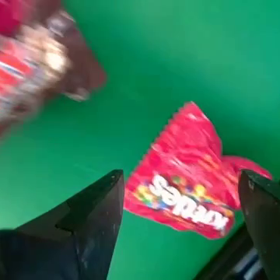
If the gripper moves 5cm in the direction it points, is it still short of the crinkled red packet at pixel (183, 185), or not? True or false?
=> false
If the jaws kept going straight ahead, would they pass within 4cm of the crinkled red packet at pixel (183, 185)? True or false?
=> true
